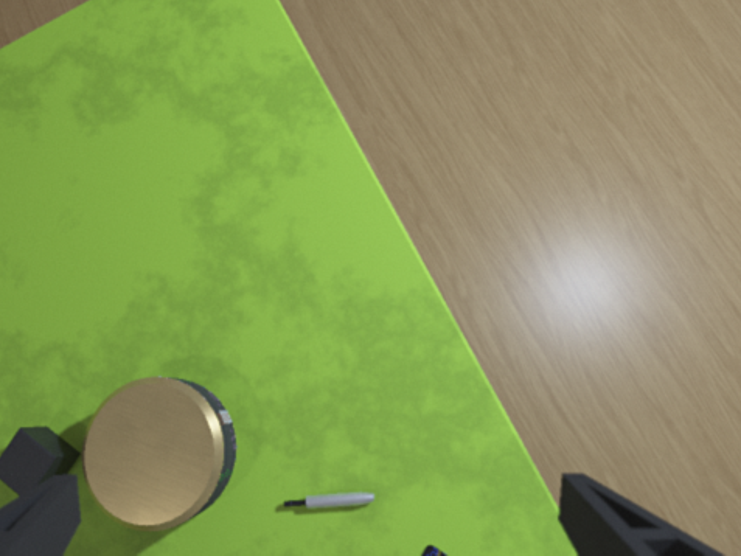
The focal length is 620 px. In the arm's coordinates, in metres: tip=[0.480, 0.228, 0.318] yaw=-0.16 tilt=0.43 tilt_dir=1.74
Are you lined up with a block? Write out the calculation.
Block: at (33, 458)
Going straight down, the gripper lands at: (378, 438)
Offset right in the image ≈ -0.201 m
Offset up in the image ≈ -0.011 m
Image right, in the arm's axes = (cos(yaw), sin(yaw)) = (cos(-0.16), sin(-0.16)) = (0.987, -0.159)
Image up, in the arm's axes = (-sin(yaw), cos(yaw)) = (0.159, 0.987)
Move = offset right * image right + offset up * image up = -0.201 * (0.987, -0.159) + (-0.011) * (0.159, 0.987) = (-0.200, 0.021) m
Goal = tip + move = (0.480, 0.228) + (-0.200, 0.021) = (0.280, 0.249) m
Length of the move = sqrt((-0.200)^2 + 0.021^2) = 0.201 m
Lined up (within 0.02 m)? 0.201 >= 0.02, so no
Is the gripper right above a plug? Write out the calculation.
Plug: at (333, 500)
Going straight down, the gripper lands at: (378, 438)
Offset right in the image ≈ -0.027 m
Offset up in the image ≈ -0.035 m
Image right, in the arm's axes = (cos(yaw), sin(yaw)) = (cos(-0.16), sin(-0.16)) = (0.987, -0.159)
Image up, in the arm's axes = (-sin(yaw), cos(yaw)) = (0.159, 0.987)
Move = offset right * image right + offset up * image up = -0.027 * (0.987, -0.159) + (-0.035) * (0.159, 0.987) = (-0.032, -0.030) m
Goal = tip + move = (0.480, 0.228) + (-0.032, -0.030) = (0.448, 0.198) m
Length of the move = sqrt((-0.032)^2 + (-0.030)^2) = 0.044 m
Lined up (within 0.02 m)? 0.044 >= 0.02, so no
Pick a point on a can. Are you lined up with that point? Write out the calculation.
Can: at (159, 452)
Going straight down, the gripper lands at: (378, 438)
Offset right in the image ≈ -0.120 m
Offset up in the image ≈ -0.007 m
Image right, in the arm's axes = (cos(yaw), sin(yaw)) = (cos(-0.16), sin(-0.16)) = (0.987, -0.159)
Image up, in the arm's axes = (-sin(yaw), cos(yaw)) = (0.159, 0.987)
Move = offset right * image right + offset up * image up = -0.120 * (0.987, -0.159) + (-0.007) * (0.159, 0.987) = (-0.120, 0.012) m
Goal = tip + move = (0.480, 0.228) + (-0.120, 0.012) = (0.360, 0.240) m
Length of the move = sqrt((-0.120)^2 + 0.012^2) = 0.121 m
Lined up (within 0.02 m)? 0.121 >= 0.02, so no
